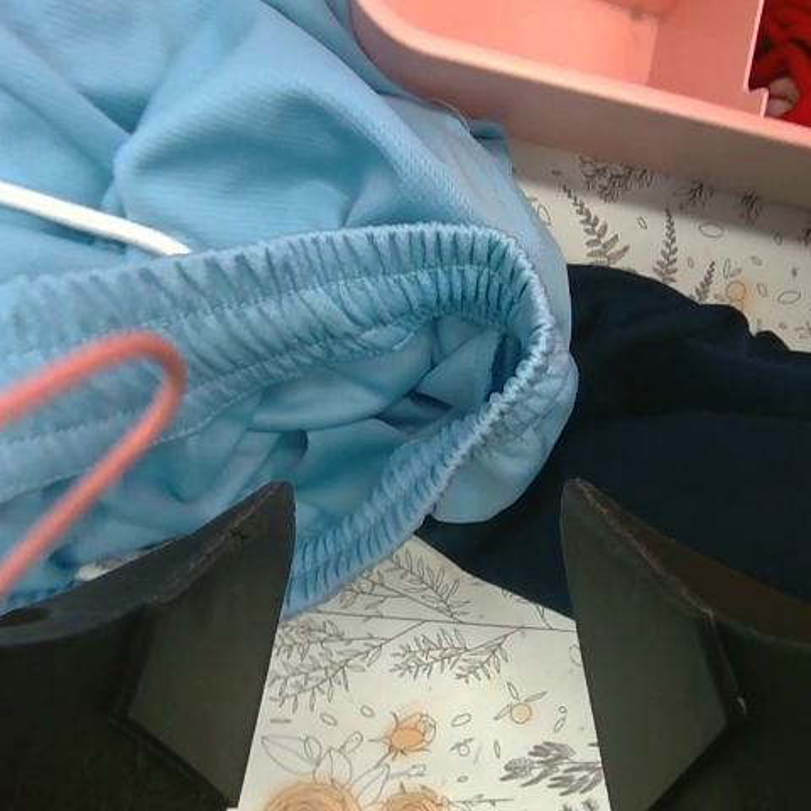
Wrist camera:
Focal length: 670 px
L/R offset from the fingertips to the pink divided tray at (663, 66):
right 8.3 cm
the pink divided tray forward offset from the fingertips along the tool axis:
16.4 cm
